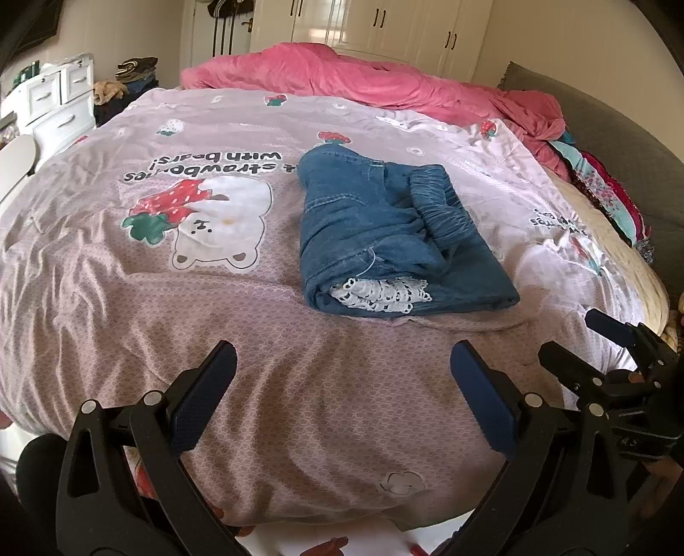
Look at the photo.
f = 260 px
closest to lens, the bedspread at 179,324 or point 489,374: point 489,374
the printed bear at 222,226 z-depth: 20.7 cm
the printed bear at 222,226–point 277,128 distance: 26.8 cm
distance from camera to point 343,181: 19.1 cm
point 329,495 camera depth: 10.6 cm
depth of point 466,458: 12.0 cm
